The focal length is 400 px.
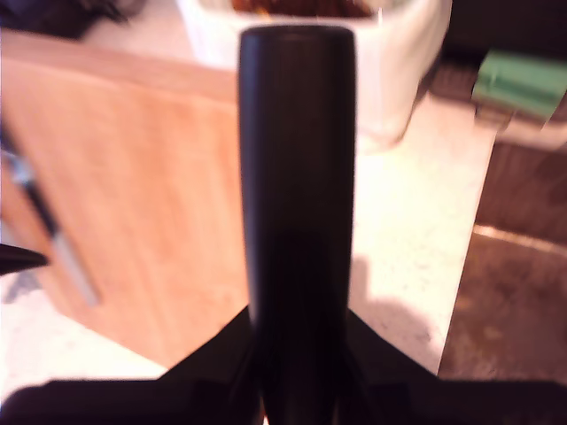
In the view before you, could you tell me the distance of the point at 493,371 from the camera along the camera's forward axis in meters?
0.535

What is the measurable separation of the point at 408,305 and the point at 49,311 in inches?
14.91

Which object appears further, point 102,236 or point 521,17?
point 521,17

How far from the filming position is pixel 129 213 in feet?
0.818

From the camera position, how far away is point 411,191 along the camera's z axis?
1.476 feet

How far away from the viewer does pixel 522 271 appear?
601mm

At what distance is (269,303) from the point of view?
7.6 cm

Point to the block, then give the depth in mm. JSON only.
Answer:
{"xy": [134, 177], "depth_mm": 223}

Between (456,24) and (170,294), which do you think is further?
(456,24)

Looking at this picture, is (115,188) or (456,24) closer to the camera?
(115,188)

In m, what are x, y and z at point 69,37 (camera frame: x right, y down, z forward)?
(-0.370, -0.296, 0.684)

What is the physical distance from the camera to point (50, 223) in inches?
11.95

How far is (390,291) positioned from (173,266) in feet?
0.720

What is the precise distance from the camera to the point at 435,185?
44.9cm

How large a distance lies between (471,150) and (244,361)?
45.2 cm

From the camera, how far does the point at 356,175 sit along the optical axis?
47.4 centimetres

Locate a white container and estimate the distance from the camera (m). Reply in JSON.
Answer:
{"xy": [399, 71], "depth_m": 0.342}

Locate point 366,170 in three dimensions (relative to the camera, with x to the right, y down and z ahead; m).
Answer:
(0.092, -0.050, 0.476)

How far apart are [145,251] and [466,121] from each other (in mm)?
405
